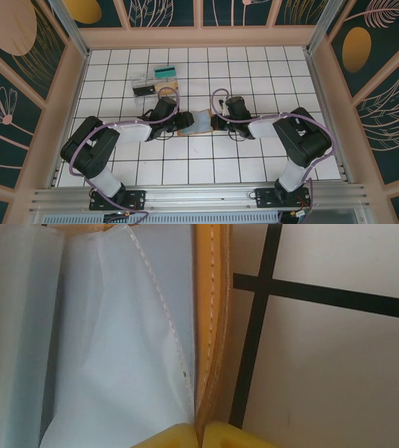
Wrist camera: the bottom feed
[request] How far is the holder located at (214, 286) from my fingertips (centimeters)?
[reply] 3.8
